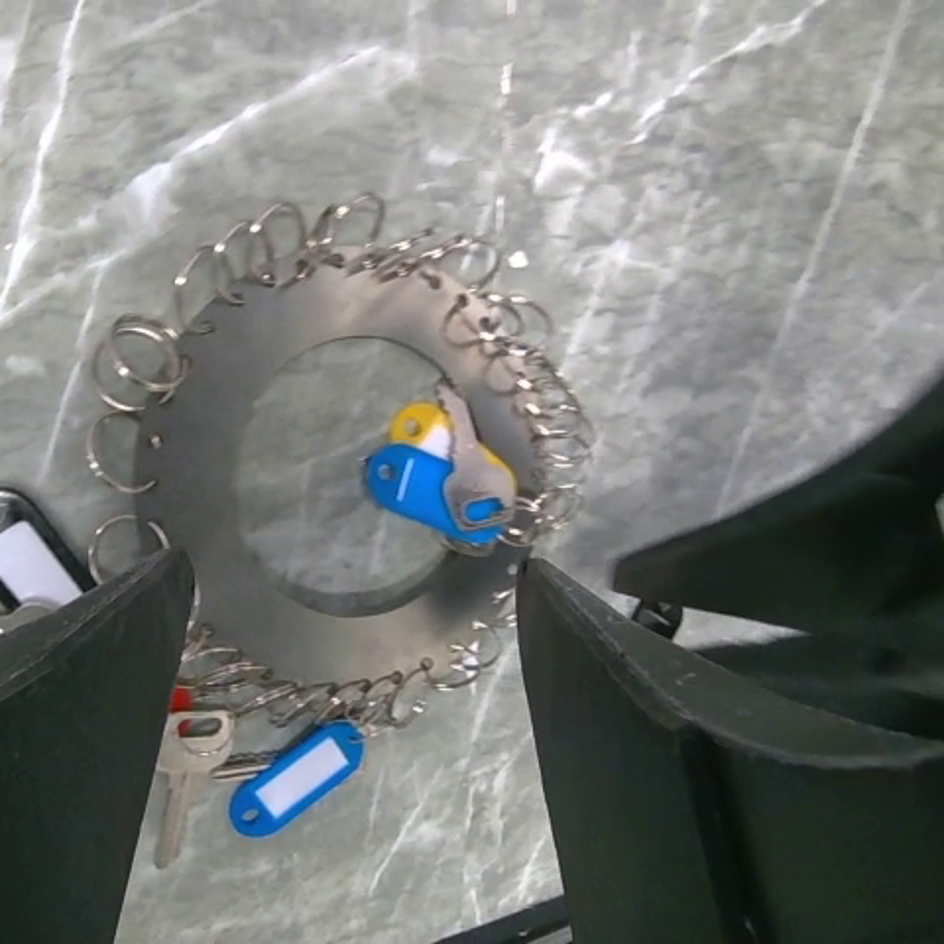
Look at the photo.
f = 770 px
Whats the length of the blue tag at (329, 756)
I need it in inches. 1.9 in
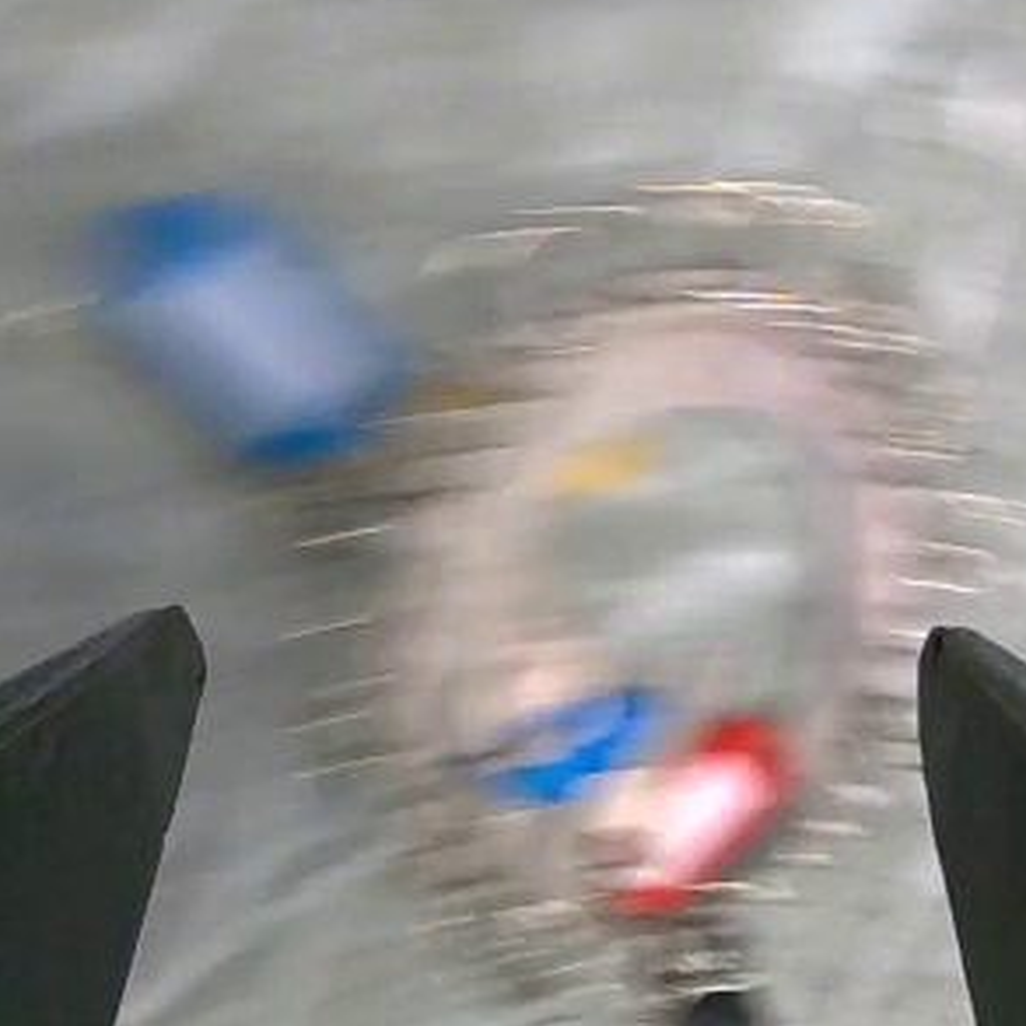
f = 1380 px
Whats the length of the red tag at (730, 786)
I need it in inches. 2.0 in
